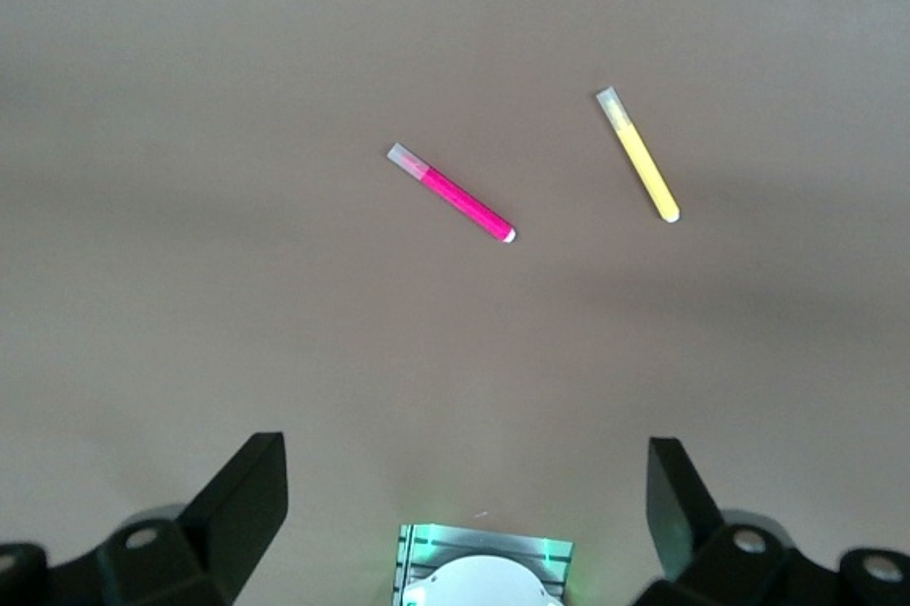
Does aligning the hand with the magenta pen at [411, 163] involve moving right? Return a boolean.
false

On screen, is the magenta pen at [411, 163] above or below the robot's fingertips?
above

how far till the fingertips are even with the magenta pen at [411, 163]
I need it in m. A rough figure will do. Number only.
0.39

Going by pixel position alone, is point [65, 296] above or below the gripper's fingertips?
above

